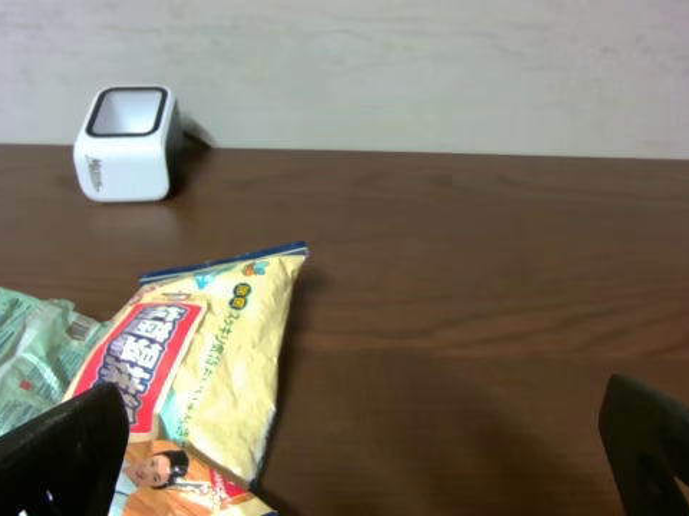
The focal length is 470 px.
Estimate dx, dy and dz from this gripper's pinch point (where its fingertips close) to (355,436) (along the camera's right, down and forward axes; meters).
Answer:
(0.004, 0.064, 0.162)

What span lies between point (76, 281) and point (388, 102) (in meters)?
0.38

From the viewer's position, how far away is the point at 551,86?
0.54m

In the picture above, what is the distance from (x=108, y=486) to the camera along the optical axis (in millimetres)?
86

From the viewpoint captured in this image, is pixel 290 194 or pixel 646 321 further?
pixel 290 194

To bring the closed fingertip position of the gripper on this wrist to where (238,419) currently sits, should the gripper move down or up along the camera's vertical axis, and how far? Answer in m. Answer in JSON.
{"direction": "down", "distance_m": 0.048}

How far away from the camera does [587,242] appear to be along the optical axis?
414 millimetres

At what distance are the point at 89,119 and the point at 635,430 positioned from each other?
1.690ft

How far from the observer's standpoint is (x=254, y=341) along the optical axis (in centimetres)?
26.5

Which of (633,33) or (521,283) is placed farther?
(633,33)

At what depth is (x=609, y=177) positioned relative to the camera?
528mm

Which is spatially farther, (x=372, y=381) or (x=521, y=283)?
(x=521, y=283)

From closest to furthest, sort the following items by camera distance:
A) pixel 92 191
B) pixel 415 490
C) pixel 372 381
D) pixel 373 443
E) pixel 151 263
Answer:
1. pixel 415 490
2. pixel 373 443
3. pixel 372 381
4. pixel 151 263
5. pixel 92 191

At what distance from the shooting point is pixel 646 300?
35.0 cm

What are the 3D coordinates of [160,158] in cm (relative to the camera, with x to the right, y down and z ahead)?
(-17.6, -9.5, 44.8)

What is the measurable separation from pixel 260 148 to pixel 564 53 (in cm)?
37.4

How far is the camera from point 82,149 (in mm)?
441

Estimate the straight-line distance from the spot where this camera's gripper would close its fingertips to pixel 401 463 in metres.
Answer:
0.17

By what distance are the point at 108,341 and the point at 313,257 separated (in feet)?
0.61

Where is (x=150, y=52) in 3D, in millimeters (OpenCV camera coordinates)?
(-221, -234, 531)

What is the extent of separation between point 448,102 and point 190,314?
41.7 centimetres

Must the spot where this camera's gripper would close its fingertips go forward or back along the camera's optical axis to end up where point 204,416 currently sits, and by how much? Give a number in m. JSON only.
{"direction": "forward", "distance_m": 0.138}

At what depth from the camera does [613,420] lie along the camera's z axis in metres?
0.09

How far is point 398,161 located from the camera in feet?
1.83

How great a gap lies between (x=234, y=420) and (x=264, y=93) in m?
0.42

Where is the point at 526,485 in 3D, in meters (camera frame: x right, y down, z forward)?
(0.092, 0.115, 0.232)

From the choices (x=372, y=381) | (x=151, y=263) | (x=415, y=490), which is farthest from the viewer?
(x=151, y=263)
